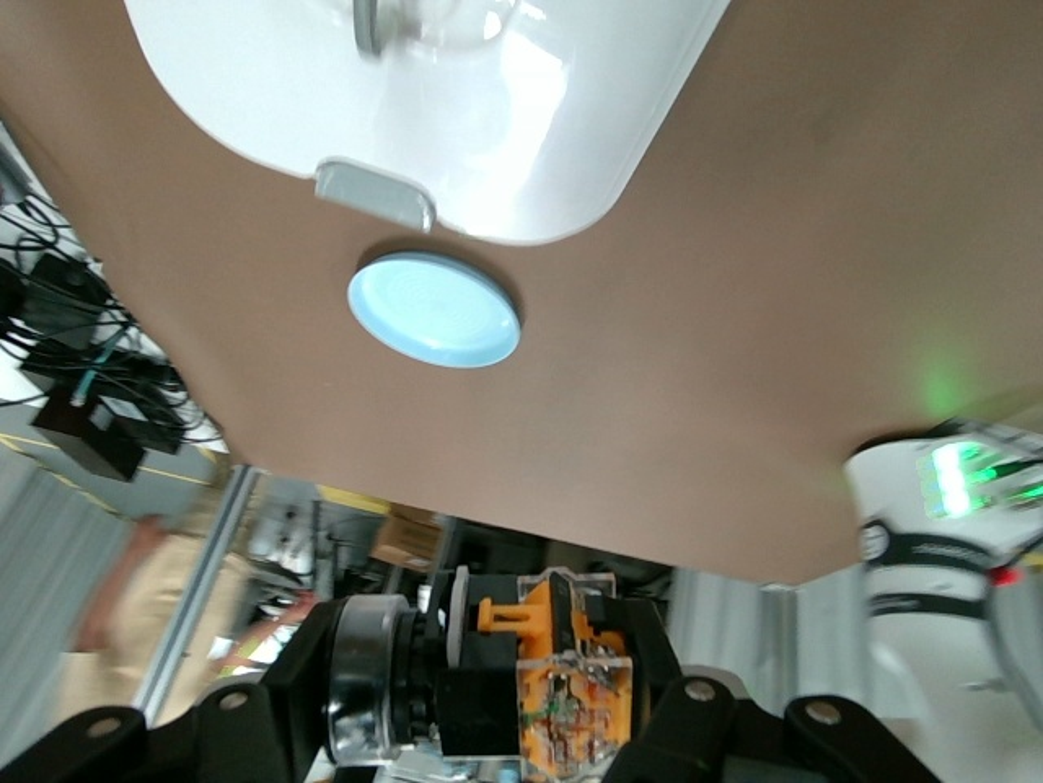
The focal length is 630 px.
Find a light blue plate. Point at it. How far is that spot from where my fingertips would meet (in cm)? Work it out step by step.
Where the fingertips would meet: at (483, 623), depth ~ 16.4 cm
Light blue plate: at (429, 305), depth ~ 68.4 cm
Forward = object depth - fingertip depth = 68.4 - 16.4 = 52.0 cm
Right of the fingertips ~ -9.3 cm
Down from the fingertips ~ -15.5 cm
Distance = sqrt(forward**2 + right**2 + down**2) = sqrt(52.0**2 + (-9.3)**2 + (-15.5)**2) = 55.1 cm
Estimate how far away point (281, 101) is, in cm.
30.0
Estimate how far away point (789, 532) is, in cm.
104.8
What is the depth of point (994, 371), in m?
0.595
